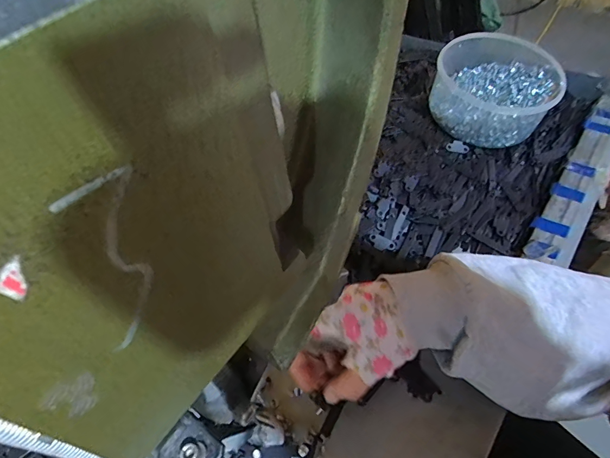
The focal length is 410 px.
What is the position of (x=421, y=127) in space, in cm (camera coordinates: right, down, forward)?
(15.4, -13.4, 53.4)

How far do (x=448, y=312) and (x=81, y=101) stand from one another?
28.6 cm

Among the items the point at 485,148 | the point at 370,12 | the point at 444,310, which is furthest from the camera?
the point at 485,148

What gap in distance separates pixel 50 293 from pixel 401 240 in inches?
15.47

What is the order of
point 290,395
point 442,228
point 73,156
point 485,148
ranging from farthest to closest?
point 485,148 → point 442,228 → point 290,395 → point 73,156

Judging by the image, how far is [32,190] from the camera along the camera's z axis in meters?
0.07

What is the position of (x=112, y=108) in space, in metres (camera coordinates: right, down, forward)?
(-0.035, -0.022, 0.074)

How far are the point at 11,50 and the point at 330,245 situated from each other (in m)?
0.14

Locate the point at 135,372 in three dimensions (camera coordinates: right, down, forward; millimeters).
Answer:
(-46, 39, 110)

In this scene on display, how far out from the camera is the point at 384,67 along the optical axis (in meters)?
0.15

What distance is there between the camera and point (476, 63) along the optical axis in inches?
22.99

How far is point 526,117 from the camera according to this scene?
0.47 meters

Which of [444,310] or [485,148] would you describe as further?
[485,148]

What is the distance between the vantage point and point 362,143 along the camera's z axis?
0.534 ft

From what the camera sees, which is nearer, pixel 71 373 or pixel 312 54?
pixel 71 373

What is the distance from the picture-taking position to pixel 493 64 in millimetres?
557

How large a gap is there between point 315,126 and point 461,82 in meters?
0.47

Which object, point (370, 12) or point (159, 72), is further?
point (370, 12)

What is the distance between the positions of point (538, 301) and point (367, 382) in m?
0.15

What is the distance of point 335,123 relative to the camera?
0.549 ft

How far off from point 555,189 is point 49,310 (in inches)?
19.33

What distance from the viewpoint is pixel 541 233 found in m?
0.41

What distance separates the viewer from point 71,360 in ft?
0.30
